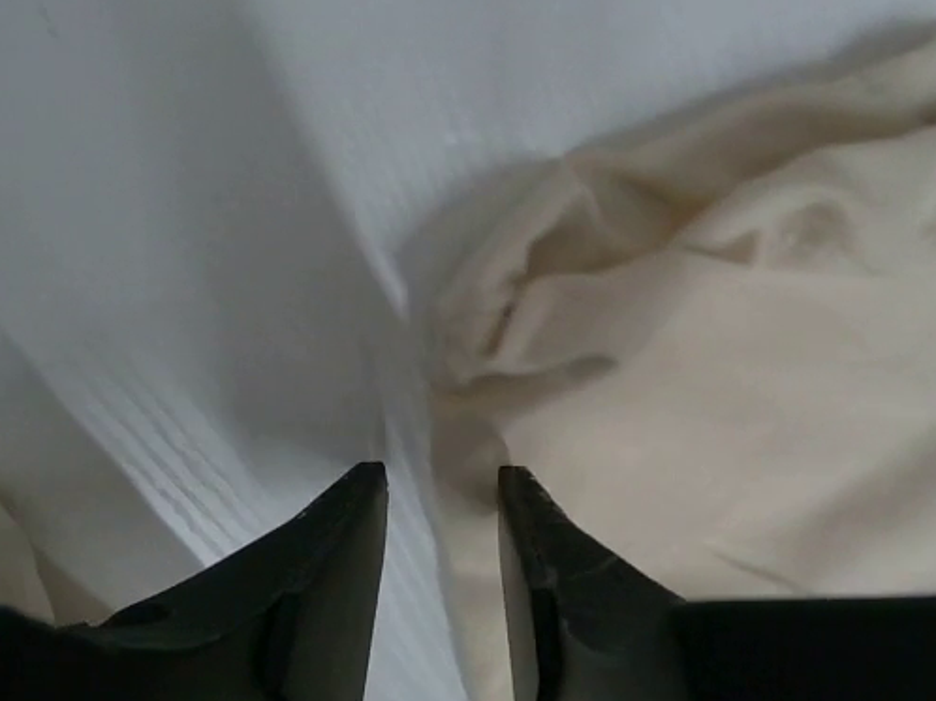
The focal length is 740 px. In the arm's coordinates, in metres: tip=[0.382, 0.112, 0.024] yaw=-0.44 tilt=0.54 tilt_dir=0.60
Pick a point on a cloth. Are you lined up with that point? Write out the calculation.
Cloth: at (769, 329)
Going straight down, the gripper lands at: (447, 474)
Offset right in the image ≈ 0.071 m
Offset up in the image ≈ 0.026 m
Image right, in the arm's axes = (cos(yaw), sin(yaw)) = (cos(-0.44), sin(-0.44)) = (0.905, -0.426)
Image up, in the arm's axes = (-sin(yaw), cos(yaw)) = (0.426, 0.905)
Move = offset right · image right + offset up · image up = 0.071 · (0.905, -0.426) + 0.026 · (0.426, 0.905) = (0.075, -0.007) m
Target = tip + move = (0.382, 0.112) + (0.075, -0.007) = (0.457, 0.105) m
Distance to move = √(0.075² + (-0.007)²) = 0.075 m
Lined up (within 0.02 m)? 0.075 ≥ 0.02, so no
